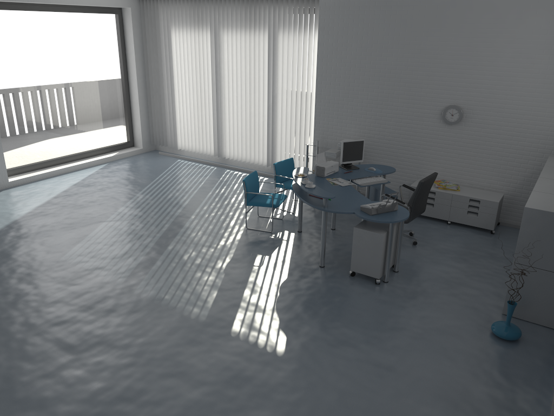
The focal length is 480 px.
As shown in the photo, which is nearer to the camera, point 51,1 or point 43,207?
point 43,207

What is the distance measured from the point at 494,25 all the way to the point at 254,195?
3.93 meters

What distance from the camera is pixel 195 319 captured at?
15.2 ft

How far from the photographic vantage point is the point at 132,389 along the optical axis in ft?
12.3

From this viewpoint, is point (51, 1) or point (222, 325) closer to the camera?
point (222, 325)

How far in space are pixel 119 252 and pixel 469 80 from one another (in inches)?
207

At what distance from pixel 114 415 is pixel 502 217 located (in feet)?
19.2

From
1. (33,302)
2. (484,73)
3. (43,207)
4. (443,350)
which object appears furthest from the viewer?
(43,207)

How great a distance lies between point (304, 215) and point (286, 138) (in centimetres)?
202

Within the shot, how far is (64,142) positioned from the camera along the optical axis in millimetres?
9309

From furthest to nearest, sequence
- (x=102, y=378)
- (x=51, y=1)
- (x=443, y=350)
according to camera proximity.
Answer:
1. (x=51, y=1)
2. (x=443, y=350)
3. (x=102, y=378)

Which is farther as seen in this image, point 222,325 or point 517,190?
point 517,190

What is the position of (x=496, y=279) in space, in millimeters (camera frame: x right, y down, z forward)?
(2505, 812, 5478)

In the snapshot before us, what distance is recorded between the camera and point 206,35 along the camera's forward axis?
8.99 meters

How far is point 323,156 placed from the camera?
6700mm

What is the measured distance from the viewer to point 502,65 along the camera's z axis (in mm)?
6431

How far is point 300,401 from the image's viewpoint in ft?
12.0

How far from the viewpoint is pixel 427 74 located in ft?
22.9

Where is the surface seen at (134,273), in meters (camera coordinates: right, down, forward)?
(-1.62, 0.74, 5.48)

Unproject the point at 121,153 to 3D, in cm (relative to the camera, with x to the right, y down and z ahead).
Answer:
(-328, -115, 1012)

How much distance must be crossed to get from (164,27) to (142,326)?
273 inches

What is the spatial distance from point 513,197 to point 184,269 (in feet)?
15.4

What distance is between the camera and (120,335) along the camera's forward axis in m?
4.39
